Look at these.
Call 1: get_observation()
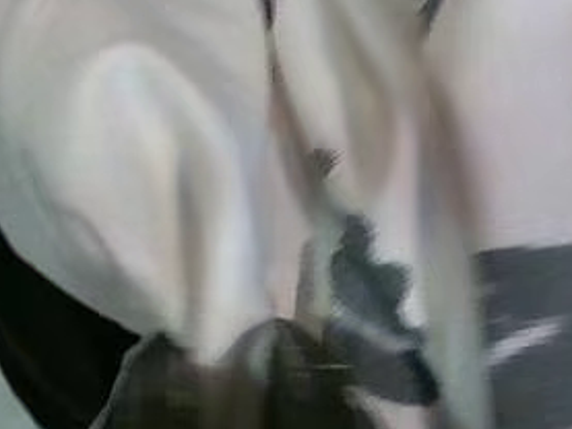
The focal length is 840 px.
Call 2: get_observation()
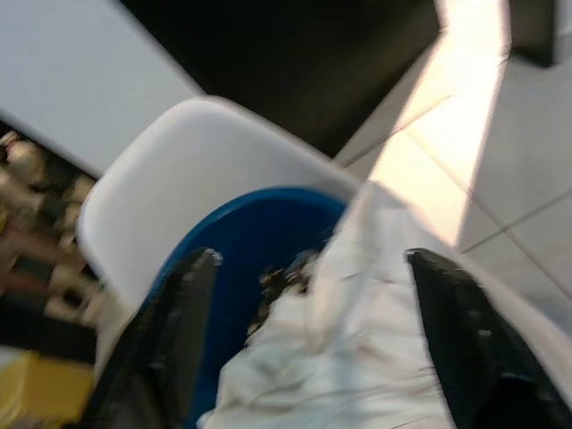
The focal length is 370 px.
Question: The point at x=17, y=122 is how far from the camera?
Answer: 79.0 cm

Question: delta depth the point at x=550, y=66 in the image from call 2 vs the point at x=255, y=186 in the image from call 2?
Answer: 50.3 cm

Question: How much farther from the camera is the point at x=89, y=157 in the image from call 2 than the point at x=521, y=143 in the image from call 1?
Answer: 75.9 cm

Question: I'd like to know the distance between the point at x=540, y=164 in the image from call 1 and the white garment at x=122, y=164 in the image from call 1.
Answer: 5.0 cm

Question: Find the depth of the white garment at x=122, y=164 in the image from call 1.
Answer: 10.6 cm

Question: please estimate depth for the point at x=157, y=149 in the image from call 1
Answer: 10.5 cm

